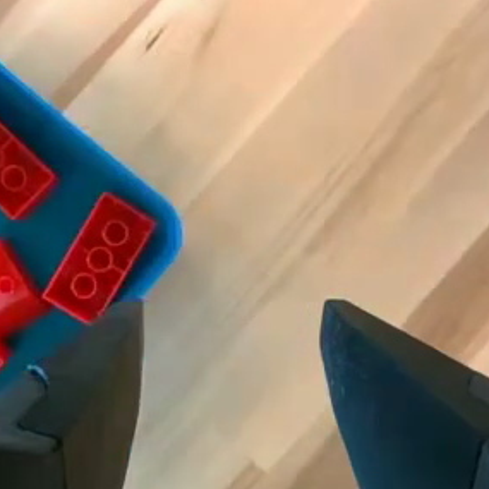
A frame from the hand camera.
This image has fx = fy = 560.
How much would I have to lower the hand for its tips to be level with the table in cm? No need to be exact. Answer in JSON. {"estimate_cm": 21}
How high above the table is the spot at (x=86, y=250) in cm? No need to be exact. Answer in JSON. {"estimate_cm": 2}
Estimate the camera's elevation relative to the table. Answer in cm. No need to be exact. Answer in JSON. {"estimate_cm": 31}
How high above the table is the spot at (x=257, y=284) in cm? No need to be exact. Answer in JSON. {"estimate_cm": 0}
